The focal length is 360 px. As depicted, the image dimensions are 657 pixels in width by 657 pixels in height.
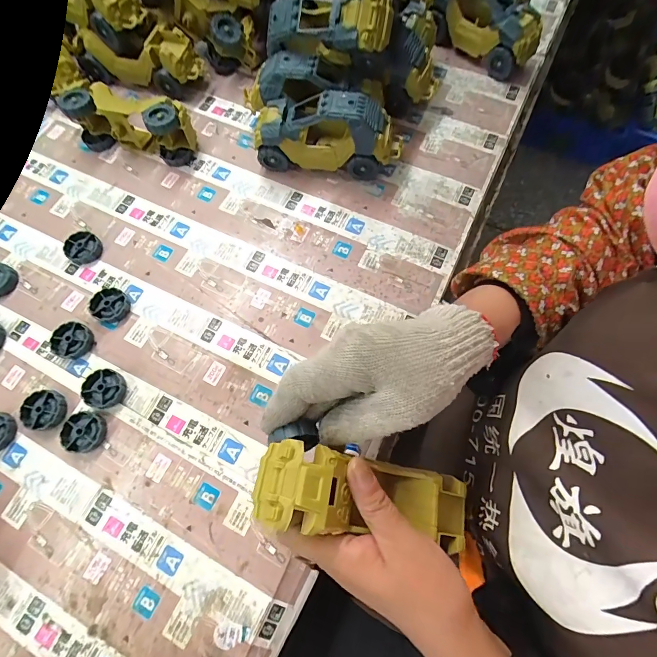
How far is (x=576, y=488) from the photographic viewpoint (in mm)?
221

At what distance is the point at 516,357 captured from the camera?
0.297 metres

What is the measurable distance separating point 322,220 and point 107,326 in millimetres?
273

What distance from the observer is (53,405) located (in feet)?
1.179

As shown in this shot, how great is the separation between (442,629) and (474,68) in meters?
0.603

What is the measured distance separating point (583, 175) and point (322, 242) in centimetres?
113.3

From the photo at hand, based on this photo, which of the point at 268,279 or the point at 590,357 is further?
the point at 268,279

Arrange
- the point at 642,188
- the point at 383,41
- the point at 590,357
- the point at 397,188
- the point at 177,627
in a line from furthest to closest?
the point at 397,188 → the point at 383,41 → the point at 177,627 → the point at 642,188 → the point at 590,357

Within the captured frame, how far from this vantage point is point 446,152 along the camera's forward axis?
45.9cm

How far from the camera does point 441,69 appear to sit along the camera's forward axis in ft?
1.593

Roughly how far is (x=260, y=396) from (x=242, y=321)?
0.087 metres

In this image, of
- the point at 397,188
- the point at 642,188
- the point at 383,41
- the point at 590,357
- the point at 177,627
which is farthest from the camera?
the point at 397,188

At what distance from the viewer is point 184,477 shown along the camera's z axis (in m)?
0.344

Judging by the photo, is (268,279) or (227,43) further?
(227,43)

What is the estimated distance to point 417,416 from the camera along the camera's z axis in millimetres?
232

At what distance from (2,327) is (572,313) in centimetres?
55.8

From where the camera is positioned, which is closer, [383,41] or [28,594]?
[28,594]

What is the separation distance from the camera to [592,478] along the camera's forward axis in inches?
8.57

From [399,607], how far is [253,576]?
5.94 inches

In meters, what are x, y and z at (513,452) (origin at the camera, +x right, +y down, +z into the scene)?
(0.142, 0.096, 0.278)

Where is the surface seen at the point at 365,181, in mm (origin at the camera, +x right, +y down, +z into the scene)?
(46, -183, 449)

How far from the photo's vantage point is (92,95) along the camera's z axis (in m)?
0.444

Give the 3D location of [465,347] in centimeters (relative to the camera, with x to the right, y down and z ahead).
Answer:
(9.4, 1.3, 24.6)
